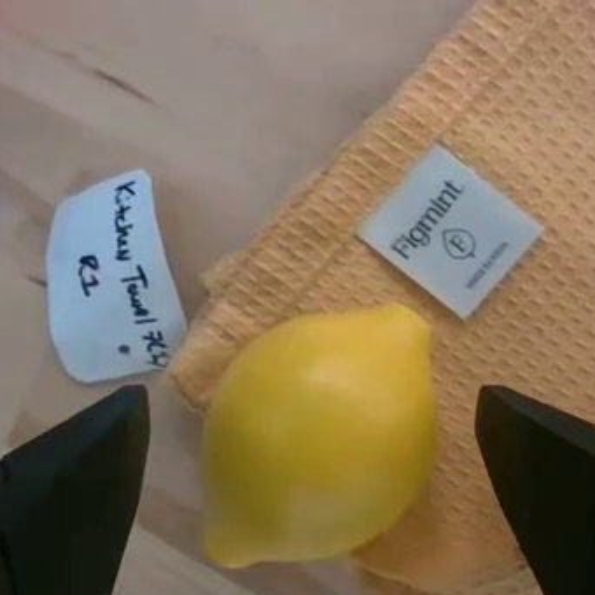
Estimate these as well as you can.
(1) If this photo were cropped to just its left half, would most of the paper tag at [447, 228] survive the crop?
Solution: no
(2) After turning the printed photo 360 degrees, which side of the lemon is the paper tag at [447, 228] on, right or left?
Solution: right
